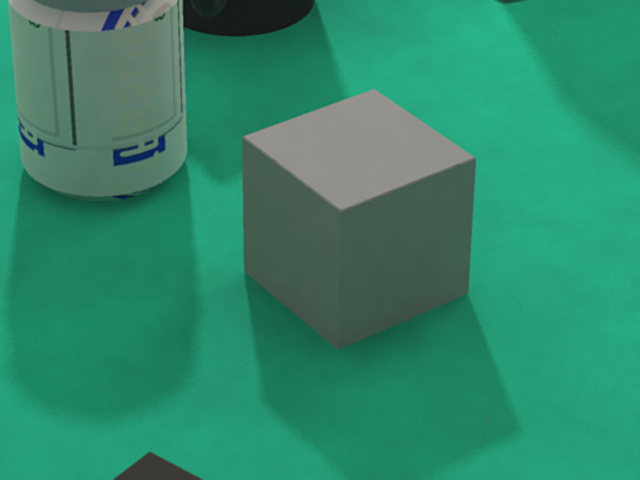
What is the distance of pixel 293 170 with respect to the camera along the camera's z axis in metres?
0.693

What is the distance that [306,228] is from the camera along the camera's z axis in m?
0.695

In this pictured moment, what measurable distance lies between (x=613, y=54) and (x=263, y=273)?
221mm

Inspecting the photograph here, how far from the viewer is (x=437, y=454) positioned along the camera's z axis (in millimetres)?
661

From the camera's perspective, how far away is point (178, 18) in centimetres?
75.7

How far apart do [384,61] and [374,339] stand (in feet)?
0.628

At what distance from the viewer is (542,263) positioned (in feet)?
2.455

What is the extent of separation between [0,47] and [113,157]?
5.38 inches

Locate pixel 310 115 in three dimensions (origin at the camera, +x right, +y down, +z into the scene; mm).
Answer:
(-3, -43, 722)

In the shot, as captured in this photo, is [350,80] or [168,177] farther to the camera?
[350,80]

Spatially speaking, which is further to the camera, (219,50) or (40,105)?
(219,50)

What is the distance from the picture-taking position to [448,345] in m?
0.708

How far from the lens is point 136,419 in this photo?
26.53 inches

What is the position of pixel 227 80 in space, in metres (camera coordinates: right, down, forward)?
(-0.038, -0.065, 0.854)

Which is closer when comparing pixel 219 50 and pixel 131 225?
pixel 131 225

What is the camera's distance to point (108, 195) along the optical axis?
0.771 metres

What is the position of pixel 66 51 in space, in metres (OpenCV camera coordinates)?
(-0.089, -0.066, 0.738)

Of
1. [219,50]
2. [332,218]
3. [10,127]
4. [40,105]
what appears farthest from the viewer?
[219,50]

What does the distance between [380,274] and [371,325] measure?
20 millimetres

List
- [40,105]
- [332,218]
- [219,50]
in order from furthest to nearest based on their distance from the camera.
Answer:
[219,50] > [40,105] > [332,218]

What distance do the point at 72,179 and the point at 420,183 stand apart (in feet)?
0.480

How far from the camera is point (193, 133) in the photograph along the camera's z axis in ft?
2.690
